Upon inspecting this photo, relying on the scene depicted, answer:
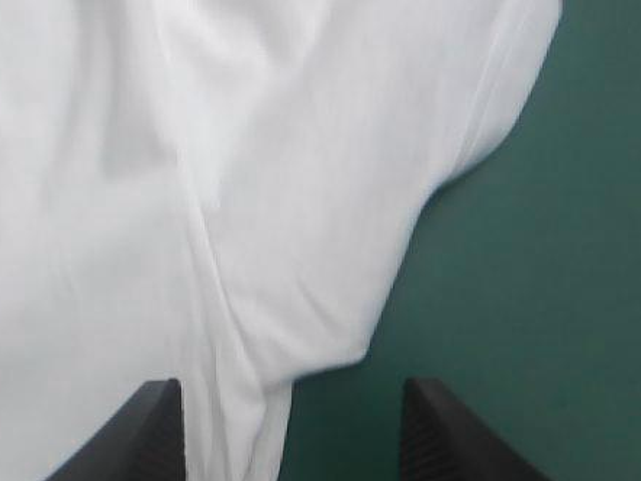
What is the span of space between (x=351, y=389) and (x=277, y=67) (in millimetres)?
107

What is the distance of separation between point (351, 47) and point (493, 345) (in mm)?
106

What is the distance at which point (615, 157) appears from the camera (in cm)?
22.8

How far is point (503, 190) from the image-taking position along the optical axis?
0.229 meters

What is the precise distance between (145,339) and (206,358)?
0.021 metres

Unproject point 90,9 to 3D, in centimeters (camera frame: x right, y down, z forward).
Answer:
(-7.8, -7.9, 24.2)

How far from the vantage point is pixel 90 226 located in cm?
23.3

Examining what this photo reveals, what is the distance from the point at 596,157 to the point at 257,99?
0.355 feet

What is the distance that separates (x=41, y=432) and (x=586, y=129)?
7.74 inches

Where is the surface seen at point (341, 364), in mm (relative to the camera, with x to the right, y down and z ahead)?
(6, 39, 224)

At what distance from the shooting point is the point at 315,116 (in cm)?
23.5

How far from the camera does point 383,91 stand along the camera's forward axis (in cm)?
23.4

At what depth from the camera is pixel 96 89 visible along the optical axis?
23.8 centimetres

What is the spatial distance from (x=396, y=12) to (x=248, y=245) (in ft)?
0.297

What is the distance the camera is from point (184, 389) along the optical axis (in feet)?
0.732

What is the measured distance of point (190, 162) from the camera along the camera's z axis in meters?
0.234

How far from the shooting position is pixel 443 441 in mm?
97

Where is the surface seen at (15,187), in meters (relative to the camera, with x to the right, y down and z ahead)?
(-0.102, -0.018, 0.235)
